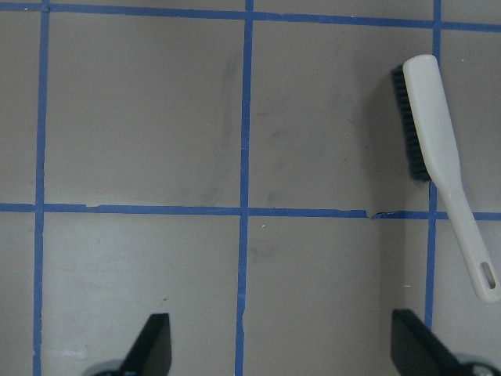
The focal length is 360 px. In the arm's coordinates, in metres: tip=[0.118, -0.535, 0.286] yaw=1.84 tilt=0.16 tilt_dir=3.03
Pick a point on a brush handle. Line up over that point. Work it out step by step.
Brush handle: at (482, 276)
Spot straight below the gripper: (250, 248)
Gap right in the picture ≈ 0.233 m
Gap up in the picture ≈ -0.026 m
Picture right, in the arm's axes = (cos(yaw), sin(yaw)) = (cos(1.84), sin(1.84)) = (-0.266, 0.964)
Picture up, in the arm's axes = (-sin(yaw), cos(yaw)) = (-0.964, -0.266)
Move = gap right · picture right + gap up · picture up = 0.233 · (-0.266, 0.964) + (-0.026) · (-0.964, -0.266) = (-0.037, 0.232) m
Target = tip + move = (0.118, -0.535) + (-0.037, 0.232) = (0.081, -0.303) m
Distance to move = √((-0.037)² + 0.232²) = 0.235 m
Lined up already (within 0.02 m)? 0.235 ≥ 0.02, so no
